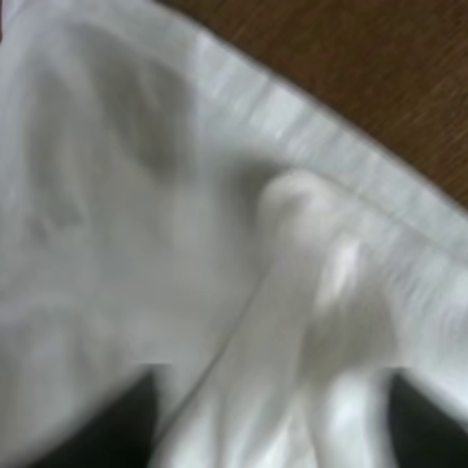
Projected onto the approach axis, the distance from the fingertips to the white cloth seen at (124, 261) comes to 10.3 cm.
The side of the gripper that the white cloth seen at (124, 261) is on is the left.
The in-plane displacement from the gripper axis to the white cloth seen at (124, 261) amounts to 7.0 cm left and 2.4 cm down.
